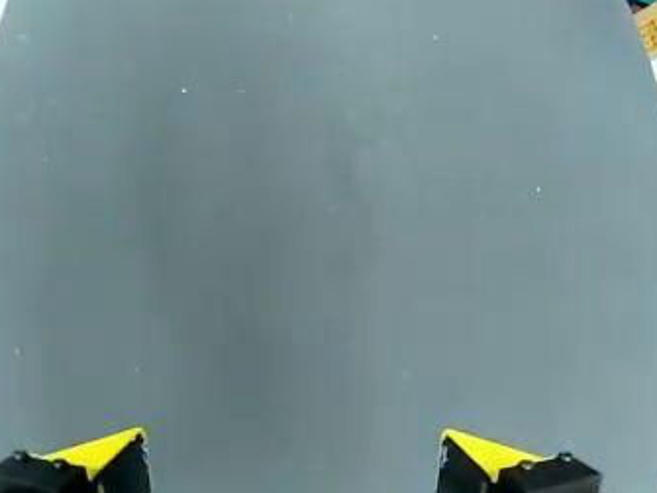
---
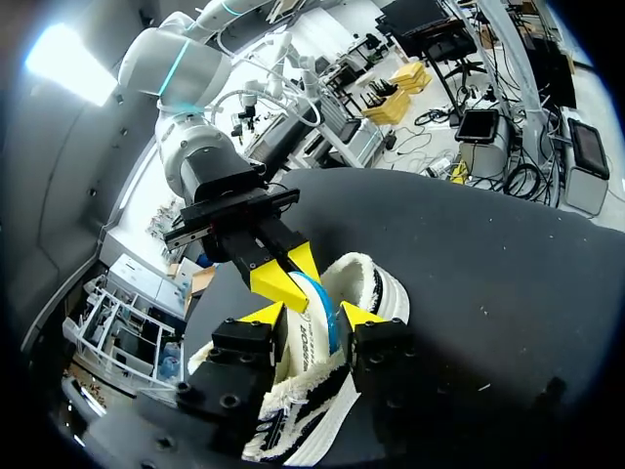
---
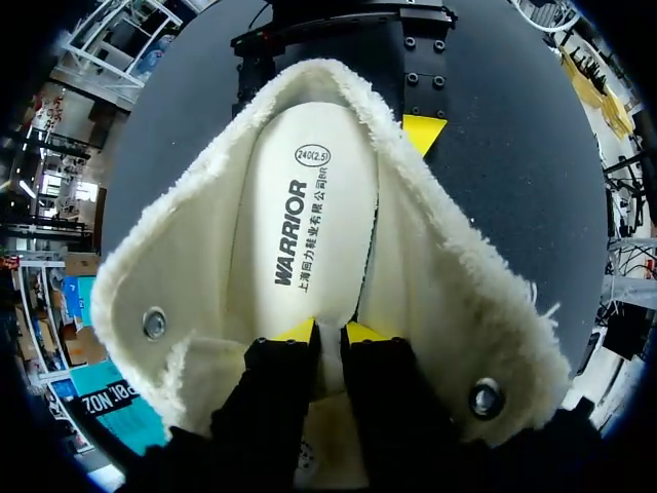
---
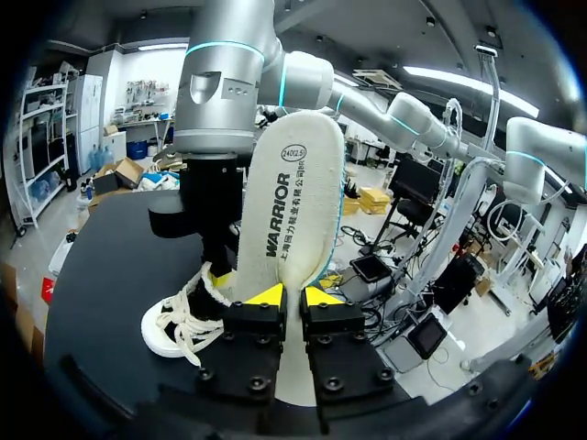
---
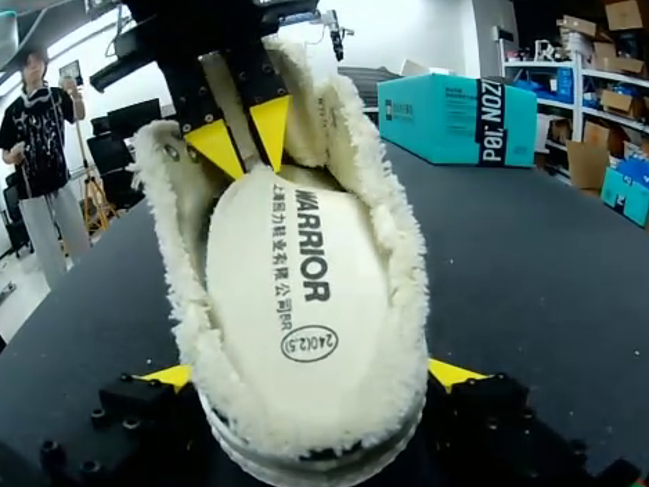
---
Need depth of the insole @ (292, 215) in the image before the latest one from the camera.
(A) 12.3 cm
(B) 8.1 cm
A

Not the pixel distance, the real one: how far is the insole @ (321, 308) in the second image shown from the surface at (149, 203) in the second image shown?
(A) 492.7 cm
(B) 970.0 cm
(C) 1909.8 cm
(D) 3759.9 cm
A

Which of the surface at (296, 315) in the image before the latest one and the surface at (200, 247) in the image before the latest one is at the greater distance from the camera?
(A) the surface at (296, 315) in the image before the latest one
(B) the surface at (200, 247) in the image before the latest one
B

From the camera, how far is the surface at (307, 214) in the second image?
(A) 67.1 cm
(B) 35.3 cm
B

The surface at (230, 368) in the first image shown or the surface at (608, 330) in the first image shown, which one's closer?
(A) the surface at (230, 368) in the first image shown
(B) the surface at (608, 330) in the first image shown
A

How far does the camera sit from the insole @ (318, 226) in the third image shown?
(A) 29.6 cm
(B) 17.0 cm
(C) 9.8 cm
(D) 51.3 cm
C

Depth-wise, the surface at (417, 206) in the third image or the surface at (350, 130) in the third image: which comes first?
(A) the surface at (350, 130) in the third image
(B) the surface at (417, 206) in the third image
B

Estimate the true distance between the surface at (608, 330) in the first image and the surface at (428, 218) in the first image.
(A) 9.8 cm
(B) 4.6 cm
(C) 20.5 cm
C

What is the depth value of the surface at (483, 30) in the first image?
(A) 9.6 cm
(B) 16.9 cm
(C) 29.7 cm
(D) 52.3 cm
C

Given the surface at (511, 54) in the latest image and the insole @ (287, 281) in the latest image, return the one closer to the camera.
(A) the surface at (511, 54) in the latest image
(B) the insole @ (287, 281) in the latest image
B

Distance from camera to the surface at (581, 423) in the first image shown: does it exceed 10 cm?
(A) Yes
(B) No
A

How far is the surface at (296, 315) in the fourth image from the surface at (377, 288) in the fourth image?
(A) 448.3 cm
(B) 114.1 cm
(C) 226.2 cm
B

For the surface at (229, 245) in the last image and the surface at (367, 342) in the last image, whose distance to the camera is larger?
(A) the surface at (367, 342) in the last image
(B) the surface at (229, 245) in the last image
B

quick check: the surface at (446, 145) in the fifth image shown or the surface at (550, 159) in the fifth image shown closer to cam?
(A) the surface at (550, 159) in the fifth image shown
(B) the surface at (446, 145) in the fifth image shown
B

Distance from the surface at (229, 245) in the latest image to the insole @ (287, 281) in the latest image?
2.7 cm

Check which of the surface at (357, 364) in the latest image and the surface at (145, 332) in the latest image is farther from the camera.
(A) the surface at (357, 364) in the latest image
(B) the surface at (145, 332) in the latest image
B

